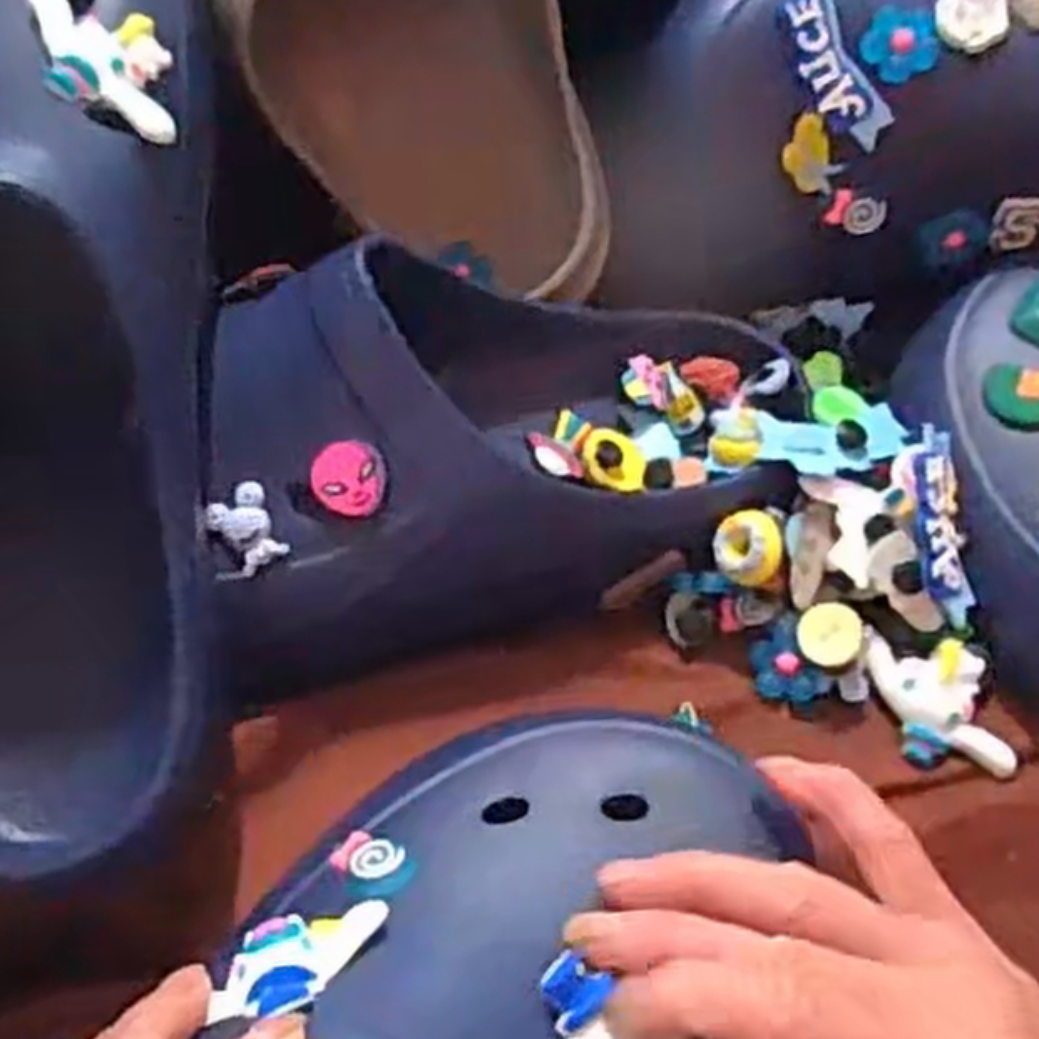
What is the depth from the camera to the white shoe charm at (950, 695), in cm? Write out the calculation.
Edge pixels: (866, 632), (1015, 775)
Real size across the view ≈ 6.9 cm
Size in the image = √((1015 − 866)² + (775 − 632)²) = 207 px
Focal length ≈ 1280 px
Distance = focal length × real size ÷ size in the image = 1280 × 6.9 ÷ 207 = 42.7 cm
